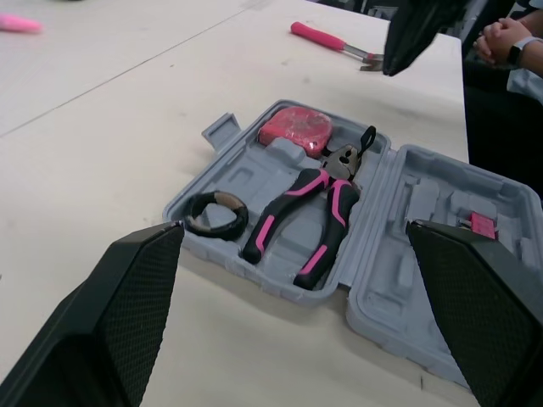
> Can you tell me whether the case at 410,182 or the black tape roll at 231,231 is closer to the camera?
the black tape roll
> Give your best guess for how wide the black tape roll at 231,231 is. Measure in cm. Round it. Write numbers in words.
four centimetres
